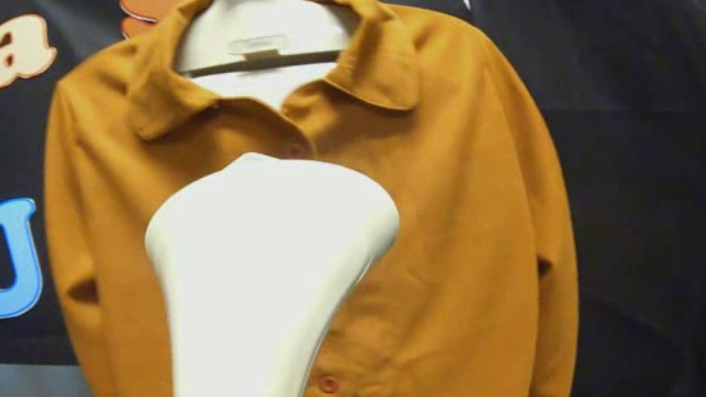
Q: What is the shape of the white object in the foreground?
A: It has a wide, rounded top and narrows towards the bottom.
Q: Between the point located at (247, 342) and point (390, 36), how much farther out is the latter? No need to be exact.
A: around 20 cm
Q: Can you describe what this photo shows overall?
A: A brownish-orange collared garment with long sleeves hangs in front of a dark backdrop. A smooth white object with a wide, rounded top is in front of it, and parts of colourful lettering show on the left.
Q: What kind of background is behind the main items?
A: A dark, mostly black backdrop
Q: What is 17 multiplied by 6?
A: It is 102
